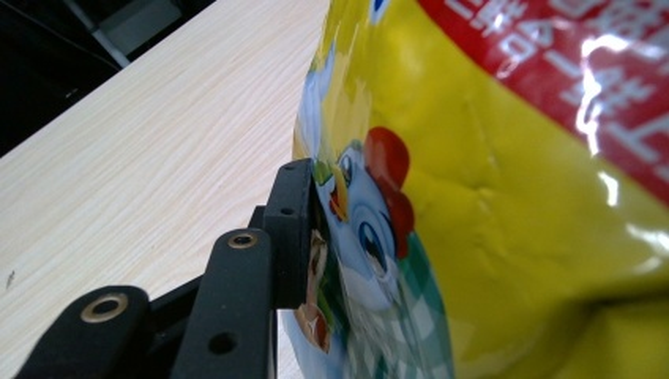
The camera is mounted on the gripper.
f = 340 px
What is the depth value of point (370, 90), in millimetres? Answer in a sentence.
In camera coordinates, point (370, 90) has a depth of 69 mm.
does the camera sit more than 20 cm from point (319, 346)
no
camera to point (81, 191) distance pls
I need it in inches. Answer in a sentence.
The range from the camera to point (81, 191) is 12.2 in.
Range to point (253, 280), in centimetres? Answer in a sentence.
Measured from the camera, point (253, 280) is 6.7 cm away.
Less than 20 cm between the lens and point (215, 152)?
no
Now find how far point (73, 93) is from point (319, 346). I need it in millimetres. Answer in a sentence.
The direct distance between point (319, 346) and point (73, 93) works out to 1949 mm.
